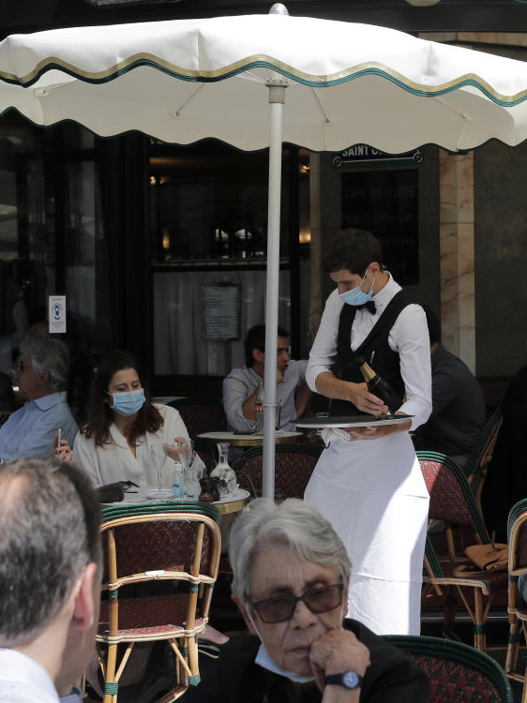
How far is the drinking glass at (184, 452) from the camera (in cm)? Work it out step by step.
Edge pixels: (181, 437), (187, 467)
Actual span: about 14.4 cm
Apparent span = sqrt((187 - 181)^2 + (467 - 437)^2) = 31 px
Focal length: about 1030 px
Distance from the camera = focal length * actual span / apparent span = 1030 * 14.4 / 31 = 478.5 cm
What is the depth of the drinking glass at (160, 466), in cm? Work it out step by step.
Edge pixels: (162, 443), (156, 498)
Actual span: about 26.6 cm
Apparent span = sqrt((162 - 156)^2 + (498 - 443)^2) = 55 px
Distance from the camera = focal length * actual span / apparent span = 1030 * 26.6 / 55 = 498.1 cm
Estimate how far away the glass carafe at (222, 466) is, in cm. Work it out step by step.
Edge pixels: (217, 443), (229, 495)
Actual span: about 25.0 cm
Apparent span = sqrt((229 - 217)^2 + (495 - 443)^2) = 53 px
Distance from the camera = focal length * actual span / apparent span = 1030 * 25.0 / 53 = 485.8 cm
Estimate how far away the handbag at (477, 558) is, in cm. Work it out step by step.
Edge pixels: (453, 569), (508, 561)
Actual span: about 26.0 cm
Apparent span = sqrt((508 - 453)^2 + (569 - 561)^2) = 56 px
Distance from the camera = focal length * actual span / apparent span = 1030 * 26.0 / 56 = 478.2 cm
